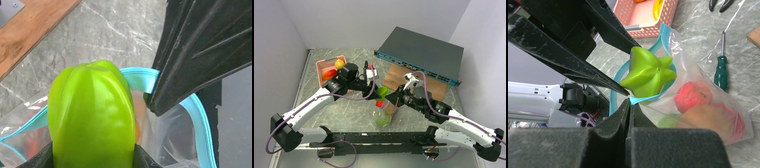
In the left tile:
(1) To get my fingers lined up with the teal zipper strip near [201, 125], which way and how far do I move sideways? Report lengths in mm.
Solution: right: 69 millimeters
(2) How far must the fingertips go to be at the glossy green ribbed fruit near [92, 133]? Report lengths in mm.
Solution: 28 millimeters
